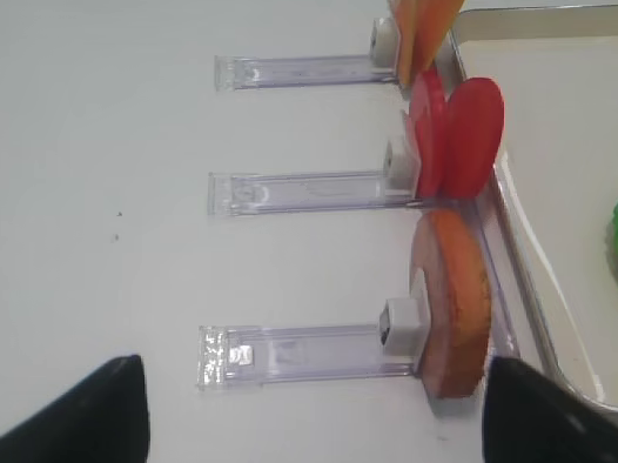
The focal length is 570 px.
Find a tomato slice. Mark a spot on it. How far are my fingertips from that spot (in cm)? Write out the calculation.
Where the fingertips would meet: pixel (316, 378), depth ~ 12.1 cm
Tomato slice: pixel (476, 103), depth ~ 36.0 cm
Ahead = object depth - fingertip depth = 36.0 - 12.1 = 23.9 cm
Right of the fingertips ~ 10.1 cm
Down from the fingertips ~ -11.6 cm
Straight-line distance = sqrt(ahead**2 + right**2 + down**2) = sqrt(23.9**2 + 10.1**2 + (-11.6)**2) = 28.4 cm
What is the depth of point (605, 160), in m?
0.430
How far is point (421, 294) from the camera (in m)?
0.304
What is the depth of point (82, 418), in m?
0.092
